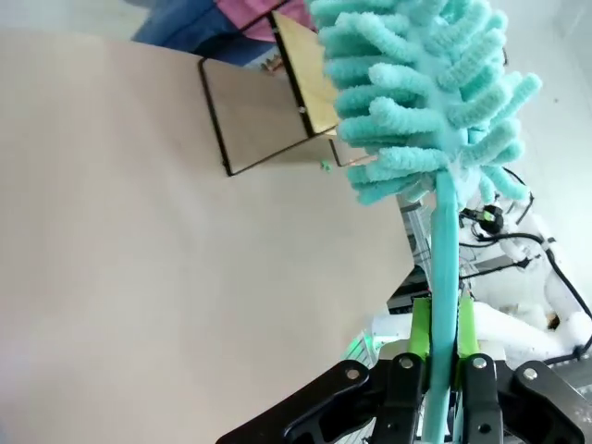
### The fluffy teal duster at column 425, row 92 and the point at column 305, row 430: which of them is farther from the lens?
the fluffy teal duster at column 425, row 92

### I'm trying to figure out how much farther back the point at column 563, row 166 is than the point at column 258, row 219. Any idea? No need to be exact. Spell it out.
two hundred eleven centimetres

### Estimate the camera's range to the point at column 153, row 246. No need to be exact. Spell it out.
thirty-seven centimetres

